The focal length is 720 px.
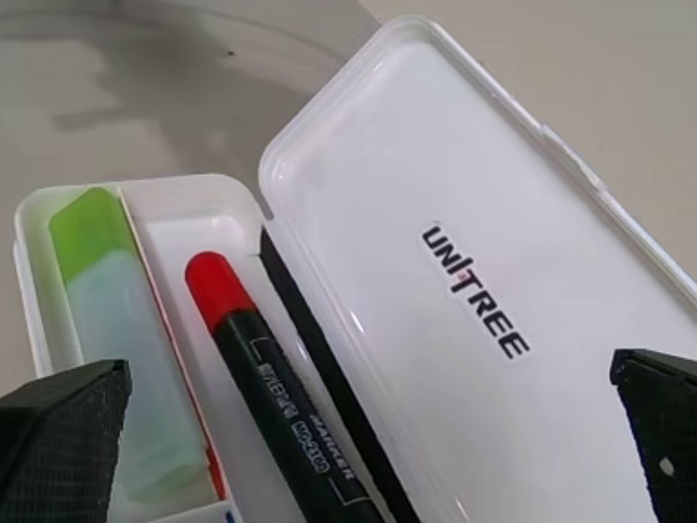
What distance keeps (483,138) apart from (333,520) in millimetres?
123

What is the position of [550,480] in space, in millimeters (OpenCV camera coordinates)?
(54, 58, 189)

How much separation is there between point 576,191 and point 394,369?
7.5 centimetres

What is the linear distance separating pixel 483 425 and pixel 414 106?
0.110 m

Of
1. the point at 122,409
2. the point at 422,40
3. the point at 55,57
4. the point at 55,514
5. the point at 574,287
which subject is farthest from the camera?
the point at 55,57

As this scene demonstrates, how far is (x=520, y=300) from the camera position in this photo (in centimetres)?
20.7

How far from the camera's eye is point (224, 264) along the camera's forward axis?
24.8cm

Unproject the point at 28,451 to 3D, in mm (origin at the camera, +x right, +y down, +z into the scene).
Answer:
(-31, 19, 68)

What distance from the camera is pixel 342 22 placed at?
1.473ft

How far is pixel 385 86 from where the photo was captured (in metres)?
0.258

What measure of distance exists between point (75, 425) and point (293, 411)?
13.2cm

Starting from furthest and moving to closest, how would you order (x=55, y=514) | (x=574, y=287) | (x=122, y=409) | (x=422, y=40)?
(x=422, y=40) > (x=574, y=287) > (x=122, y=409) > (x=55, y=514)

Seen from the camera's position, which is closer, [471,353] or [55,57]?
[471,353]

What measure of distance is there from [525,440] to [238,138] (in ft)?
0.662

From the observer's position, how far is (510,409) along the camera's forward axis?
20.0 centimetres

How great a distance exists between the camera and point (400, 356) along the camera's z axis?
226 millimetres

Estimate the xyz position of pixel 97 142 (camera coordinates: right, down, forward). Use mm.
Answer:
(-109, -52, 312)

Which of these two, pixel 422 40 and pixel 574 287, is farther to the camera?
pixel 422 40

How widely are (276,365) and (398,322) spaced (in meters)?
0.042

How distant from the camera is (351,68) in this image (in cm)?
26.4

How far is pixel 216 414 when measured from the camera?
0.220 m

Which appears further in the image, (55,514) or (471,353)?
(471,353)

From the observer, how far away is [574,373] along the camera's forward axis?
19.3 cm
